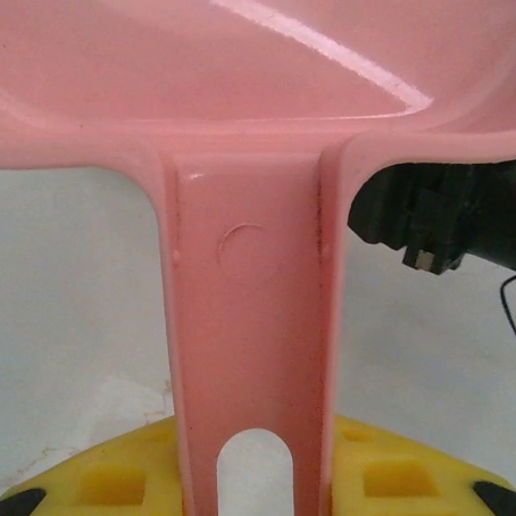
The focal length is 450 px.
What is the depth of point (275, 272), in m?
0.065
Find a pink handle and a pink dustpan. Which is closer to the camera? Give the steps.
Pink handle: pixel (249, 279), depth ≈ 6.6 cm
Pink dustpan: pixel (249, 113), depth ≈ 8.8 cm
Depths: 6.6 < 8.8
Closer to the camera: pink handle
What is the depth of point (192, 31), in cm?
8.5
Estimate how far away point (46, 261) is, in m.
0.288
